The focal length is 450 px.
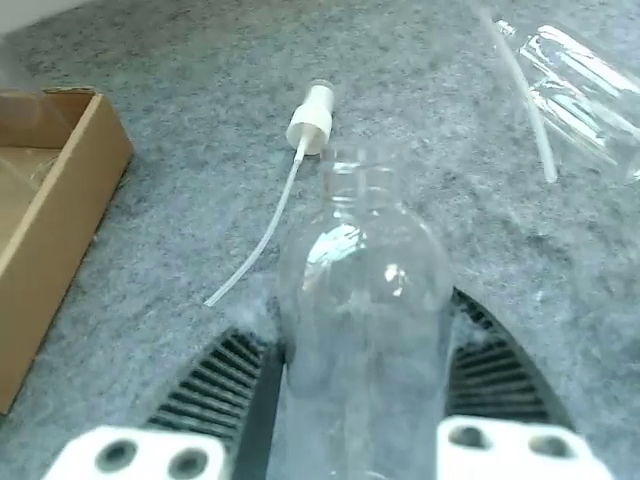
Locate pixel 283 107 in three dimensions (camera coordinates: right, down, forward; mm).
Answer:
(-21, -79, 271)

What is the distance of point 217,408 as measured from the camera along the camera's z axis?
3.30 inches

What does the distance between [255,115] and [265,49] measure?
0.062 m

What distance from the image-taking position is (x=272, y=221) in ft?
0.743

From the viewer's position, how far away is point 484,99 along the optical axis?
257mm

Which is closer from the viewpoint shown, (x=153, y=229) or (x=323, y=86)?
(x=153, y=229)

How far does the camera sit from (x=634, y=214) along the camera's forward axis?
0.682 ft

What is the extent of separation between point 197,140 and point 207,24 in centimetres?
11.5

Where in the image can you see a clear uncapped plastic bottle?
[366, 271]

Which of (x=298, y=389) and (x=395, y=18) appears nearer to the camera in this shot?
(x=298, y=389)

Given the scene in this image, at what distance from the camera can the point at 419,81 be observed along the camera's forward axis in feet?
0.885

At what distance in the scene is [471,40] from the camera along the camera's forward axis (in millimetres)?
285

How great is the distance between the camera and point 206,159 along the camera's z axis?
0.254 metres

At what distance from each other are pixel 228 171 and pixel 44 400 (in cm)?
13.6

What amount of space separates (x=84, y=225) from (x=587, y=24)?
317mm

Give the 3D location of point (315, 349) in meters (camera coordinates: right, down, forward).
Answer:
(-0.001, 0.024, 0.097)

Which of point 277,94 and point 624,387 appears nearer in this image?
point 624,387

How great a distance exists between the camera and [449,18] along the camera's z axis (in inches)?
11.79
